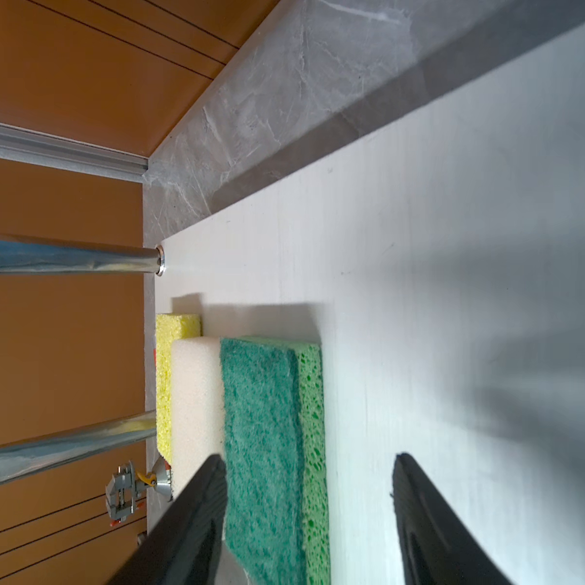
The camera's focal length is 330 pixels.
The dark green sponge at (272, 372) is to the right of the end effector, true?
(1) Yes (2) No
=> 2
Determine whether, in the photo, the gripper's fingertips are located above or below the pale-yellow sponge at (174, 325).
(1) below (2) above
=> 1
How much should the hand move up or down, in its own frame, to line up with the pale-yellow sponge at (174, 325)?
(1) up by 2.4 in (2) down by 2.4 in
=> 2
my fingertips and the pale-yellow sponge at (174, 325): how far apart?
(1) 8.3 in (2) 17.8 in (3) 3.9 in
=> 1
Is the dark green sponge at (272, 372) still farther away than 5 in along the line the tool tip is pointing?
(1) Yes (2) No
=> 2
